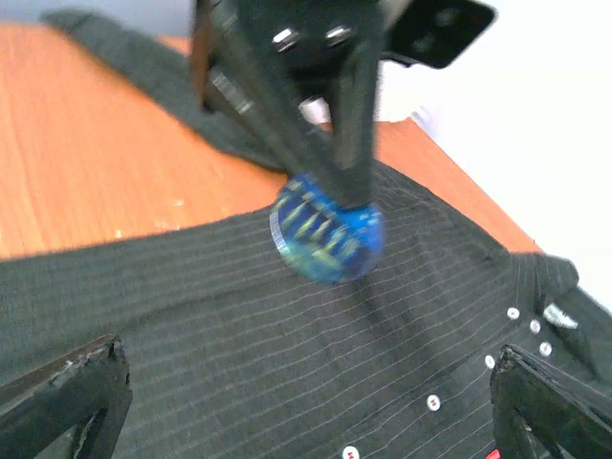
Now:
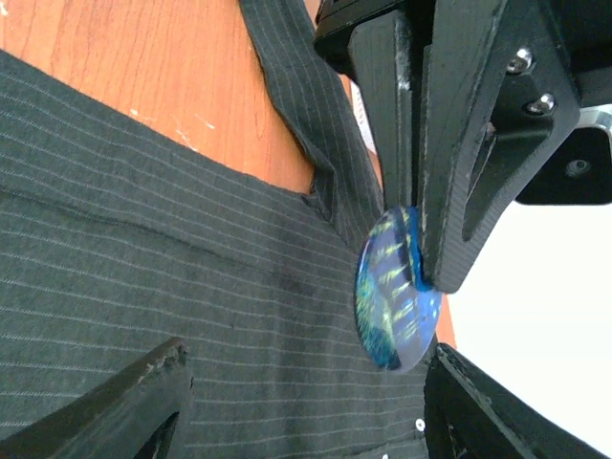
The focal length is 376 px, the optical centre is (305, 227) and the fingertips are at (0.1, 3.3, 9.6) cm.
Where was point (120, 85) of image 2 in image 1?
[98, 222]
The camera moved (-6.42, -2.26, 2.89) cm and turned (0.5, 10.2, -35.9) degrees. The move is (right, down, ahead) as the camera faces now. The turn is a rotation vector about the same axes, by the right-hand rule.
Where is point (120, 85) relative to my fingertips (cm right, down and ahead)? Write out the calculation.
Same point in image 1: (98, 222)
Lens distortion: small
Corrected for the turn = (98, 222) rotated by (-0.5, -10.2, 35.9) degrees = (54, 68)
Parallax in x = 54 − 120 = -66 px
Pixels from centre = 54 − 305 = -251 px
Depth = (focal length × move right − pixels from centre × move ahead) ÷ parallax = (376 × (-6.42) − (-251) × 2.89) ÷ (-66) = (-2413.92 − (-725.39)) ÷ (-66) = -1688.53 ÷ (-66) = 25.6 cm
Right of the camera ≈ -12.7 cm
Down from the camera ≈ -9.8 cm
Offset = (right, down, depth) − fingertips = (-12.7, -9.8, 25.6) − (0.1, 3.3, 9.6) = (-12.8, -13.1, 16.0) cm
If I closed now, would that point be between the fingertips? no
